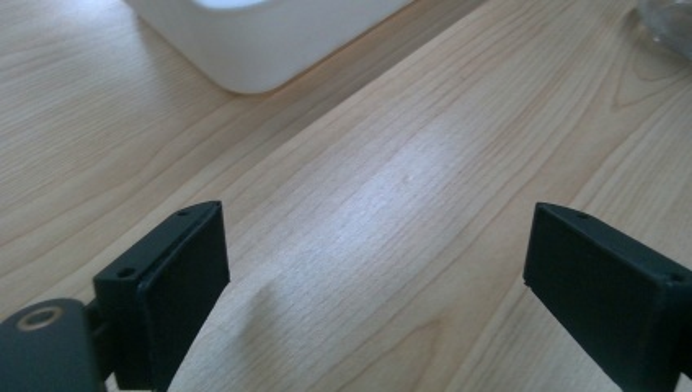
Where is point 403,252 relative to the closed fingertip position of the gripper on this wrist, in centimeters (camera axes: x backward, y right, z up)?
(-1.9, 1.2, -1.3)

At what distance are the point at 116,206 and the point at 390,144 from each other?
0.379ft

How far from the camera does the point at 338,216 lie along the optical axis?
139 mm

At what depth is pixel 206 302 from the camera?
84 millimetres

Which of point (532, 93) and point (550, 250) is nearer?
point (550, 250)

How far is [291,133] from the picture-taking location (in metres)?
0.159

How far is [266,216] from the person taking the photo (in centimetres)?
13.9

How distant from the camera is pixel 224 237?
3.70 inches

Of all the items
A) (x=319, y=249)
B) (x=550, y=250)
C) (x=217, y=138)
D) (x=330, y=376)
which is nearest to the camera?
(x=550, y=250)

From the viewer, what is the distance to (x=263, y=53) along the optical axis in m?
0.139

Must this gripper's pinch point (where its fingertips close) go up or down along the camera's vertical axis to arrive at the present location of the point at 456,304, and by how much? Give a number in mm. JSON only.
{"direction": "down", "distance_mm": 30}

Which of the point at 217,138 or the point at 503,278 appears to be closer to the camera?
the point at 503,278

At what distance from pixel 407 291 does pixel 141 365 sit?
8.6 centimetres

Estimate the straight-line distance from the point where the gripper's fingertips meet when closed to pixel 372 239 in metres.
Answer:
0.023

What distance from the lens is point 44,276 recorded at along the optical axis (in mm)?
126

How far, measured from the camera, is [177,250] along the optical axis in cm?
7.2

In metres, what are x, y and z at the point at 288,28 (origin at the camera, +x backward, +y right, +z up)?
(-0.136, -0.022, 0.065)

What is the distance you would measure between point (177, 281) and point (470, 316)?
9.5 cm

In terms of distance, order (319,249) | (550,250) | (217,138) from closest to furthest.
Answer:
(550,250), (319,249), (217,138)

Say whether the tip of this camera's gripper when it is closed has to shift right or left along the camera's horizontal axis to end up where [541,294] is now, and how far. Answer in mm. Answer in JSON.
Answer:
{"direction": "right", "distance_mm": 41}

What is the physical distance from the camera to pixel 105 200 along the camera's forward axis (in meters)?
0.142

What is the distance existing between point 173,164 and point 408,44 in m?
0.133

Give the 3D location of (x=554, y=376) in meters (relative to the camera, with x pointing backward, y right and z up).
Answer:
(-0.112, 0.066, -0.058)

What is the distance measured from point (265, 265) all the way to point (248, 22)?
86 millimetres

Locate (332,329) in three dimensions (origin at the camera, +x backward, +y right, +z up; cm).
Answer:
(-11.9, -0.5, -4.5)

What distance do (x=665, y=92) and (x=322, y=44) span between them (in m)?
0.172

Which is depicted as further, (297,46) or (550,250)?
(297,46)
